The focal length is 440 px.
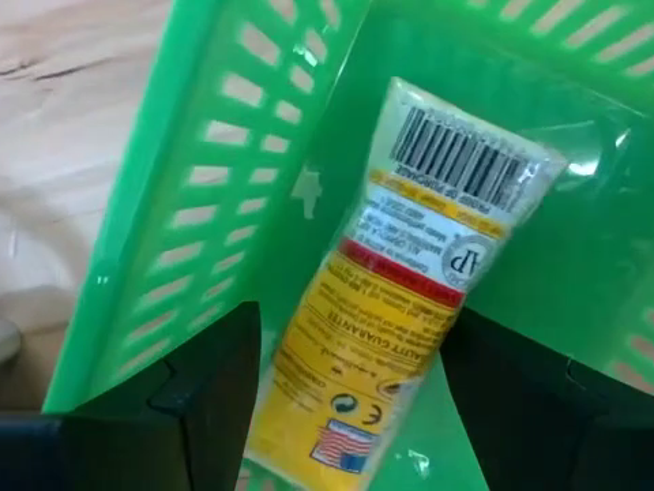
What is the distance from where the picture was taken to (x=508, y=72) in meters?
0.10

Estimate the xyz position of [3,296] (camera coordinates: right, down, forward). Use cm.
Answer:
(-9.5, 1.5, 12.4)

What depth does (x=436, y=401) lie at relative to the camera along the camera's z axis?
0.395 ft

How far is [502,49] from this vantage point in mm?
99

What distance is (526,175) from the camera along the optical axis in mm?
80

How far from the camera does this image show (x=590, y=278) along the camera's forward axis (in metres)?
0.11

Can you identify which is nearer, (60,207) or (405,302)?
(405,302)

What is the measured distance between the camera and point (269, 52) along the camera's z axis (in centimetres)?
7.1

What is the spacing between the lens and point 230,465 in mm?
79

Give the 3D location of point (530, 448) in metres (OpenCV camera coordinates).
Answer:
(0.032, 0.032, 0.070)

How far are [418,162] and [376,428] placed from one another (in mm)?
56

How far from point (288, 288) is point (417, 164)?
0.167ft

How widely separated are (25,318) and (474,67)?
0.457 ft

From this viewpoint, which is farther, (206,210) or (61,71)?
(61,71)

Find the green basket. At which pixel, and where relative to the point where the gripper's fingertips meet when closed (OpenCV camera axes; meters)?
(209, 205), offset (-0.026, -0.027, -0.034)

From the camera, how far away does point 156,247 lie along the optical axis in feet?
0.21

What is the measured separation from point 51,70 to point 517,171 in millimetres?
112

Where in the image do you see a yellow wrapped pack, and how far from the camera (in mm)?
(414,259), 84 mm
